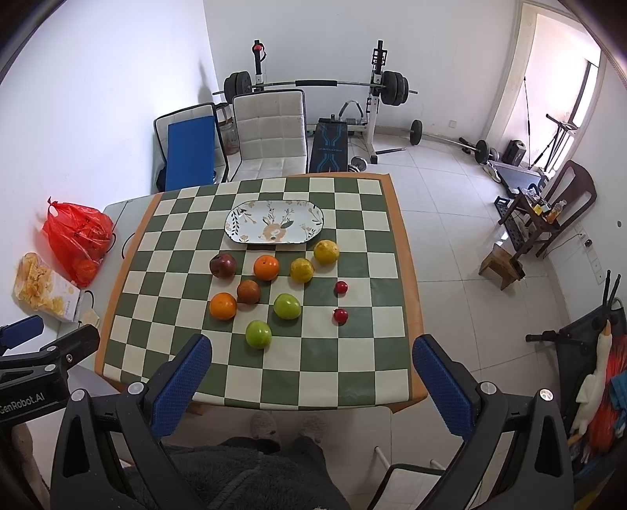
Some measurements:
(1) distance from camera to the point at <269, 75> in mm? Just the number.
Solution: 1706
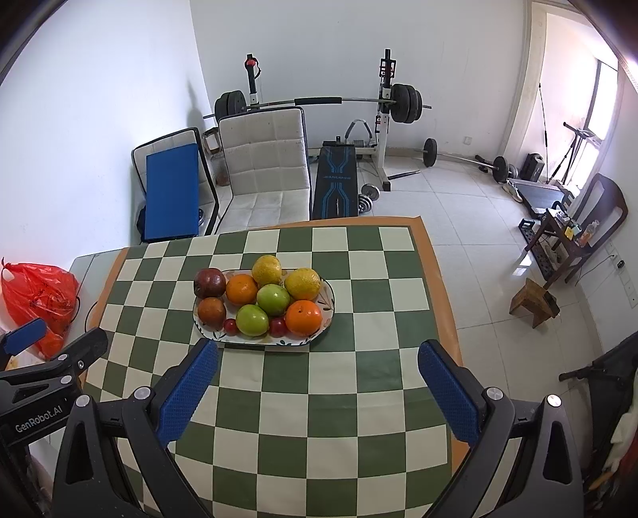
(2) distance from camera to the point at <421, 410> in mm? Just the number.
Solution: 338
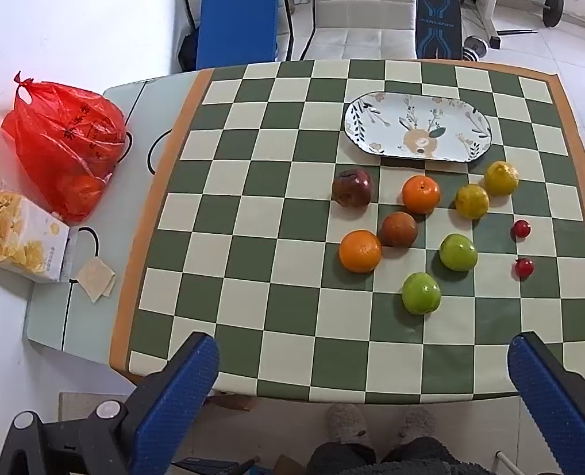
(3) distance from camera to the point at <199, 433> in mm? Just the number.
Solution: 1122
